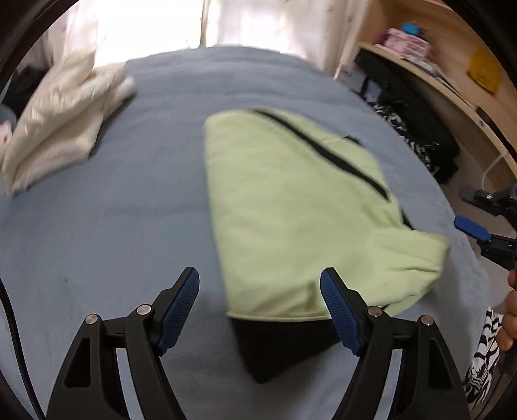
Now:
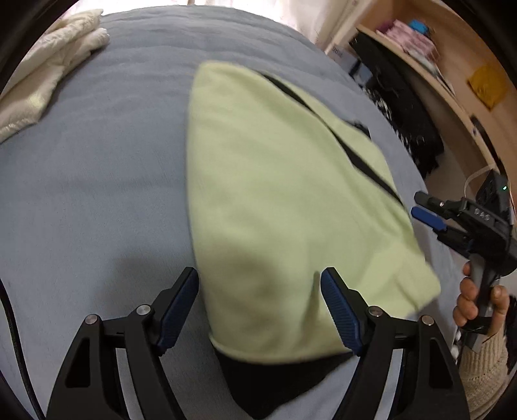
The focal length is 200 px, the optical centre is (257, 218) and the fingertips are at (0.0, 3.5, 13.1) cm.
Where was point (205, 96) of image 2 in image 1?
[216, 139]
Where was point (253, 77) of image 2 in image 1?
[255, 118]
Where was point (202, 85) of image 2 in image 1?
[213, 130]
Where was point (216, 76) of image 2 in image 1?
[223, 121]
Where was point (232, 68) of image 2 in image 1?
[237, 112]
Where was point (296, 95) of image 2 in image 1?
[293, 127]
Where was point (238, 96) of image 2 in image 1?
[244, 135]
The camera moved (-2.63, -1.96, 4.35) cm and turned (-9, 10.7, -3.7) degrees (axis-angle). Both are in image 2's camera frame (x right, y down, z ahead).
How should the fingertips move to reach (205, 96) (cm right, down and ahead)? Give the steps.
In image 1: (216, 139)
Lens distortion: too large to triangulate
Estimated depth ≈ 16.3 cm
Right of the camera ≈ -5.0 cm
Down from the camera ≈ -11.9 cm
From the fingertips = (right, down, depth) − fingertips = (-5.0, -11.9, 16.3) − (0.0, 3.5, 13.1) = (-5.0, -15.4, 3.2) cm
Between the fingers? no
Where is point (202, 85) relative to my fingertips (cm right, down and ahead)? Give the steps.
In image 1: (213, 130)
Lens distortion: too large to triangulate
Estimated depth ≈ 17.1 cm
Right of the camera ≈ -5.8 cm
Down from the camera ≈ -14.1 cm
From the fingertips = (right, down, depth) − fingertips = (-5.8, -14.1, 17.1) − (0.0, 3.5, 13.1) = (-5.8, -17.6, 4.0) cm
Between the fingers? no
